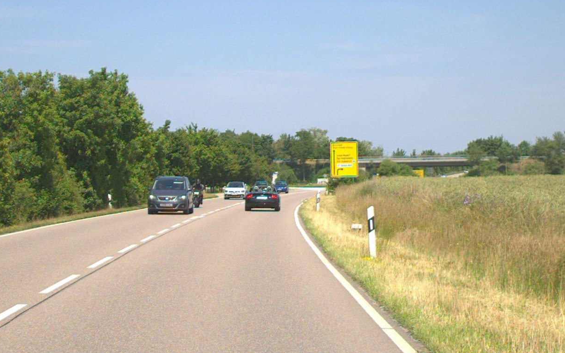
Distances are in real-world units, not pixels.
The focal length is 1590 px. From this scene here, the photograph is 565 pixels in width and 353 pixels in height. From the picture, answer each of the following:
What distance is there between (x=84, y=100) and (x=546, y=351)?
65.8 meters

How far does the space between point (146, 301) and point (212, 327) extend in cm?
335

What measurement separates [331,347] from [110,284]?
27.7 ft

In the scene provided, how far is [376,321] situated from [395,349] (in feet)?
9.20

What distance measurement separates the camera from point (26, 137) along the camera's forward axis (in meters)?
55.8

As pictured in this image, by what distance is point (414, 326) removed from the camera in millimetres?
16632

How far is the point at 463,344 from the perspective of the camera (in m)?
14.1

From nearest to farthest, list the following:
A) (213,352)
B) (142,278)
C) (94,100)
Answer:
1. (213,352)
2. (142,278)
3. (94,100)

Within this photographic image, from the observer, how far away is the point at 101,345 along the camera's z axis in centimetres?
1436

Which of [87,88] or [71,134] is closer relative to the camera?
[71,134]

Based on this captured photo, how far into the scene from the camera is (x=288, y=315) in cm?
1776

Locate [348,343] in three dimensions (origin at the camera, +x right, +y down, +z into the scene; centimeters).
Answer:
(62, 155, 1487)

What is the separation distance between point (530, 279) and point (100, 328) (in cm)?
917

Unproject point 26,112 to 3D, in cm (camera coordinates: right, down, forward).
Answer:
(-1020, -256, 6335)

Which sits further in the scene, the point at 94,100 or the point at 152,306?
the point at 94,100

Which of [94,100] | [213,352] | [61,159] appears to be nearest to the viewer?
[213,352]

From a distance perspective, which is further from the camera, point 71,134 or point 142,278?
point 71,134

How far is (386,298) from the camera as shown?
799 inches

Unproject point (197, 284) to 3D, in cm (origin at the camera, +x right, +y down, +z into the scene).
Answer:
(-123, 153, 2279)

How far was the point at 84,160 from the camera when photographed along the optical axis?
259 feet

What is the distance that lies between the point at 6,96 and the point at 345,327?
40551mm

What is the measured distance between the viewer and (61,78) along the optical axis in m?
64.8

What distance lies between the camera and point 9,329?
1587 centimetres
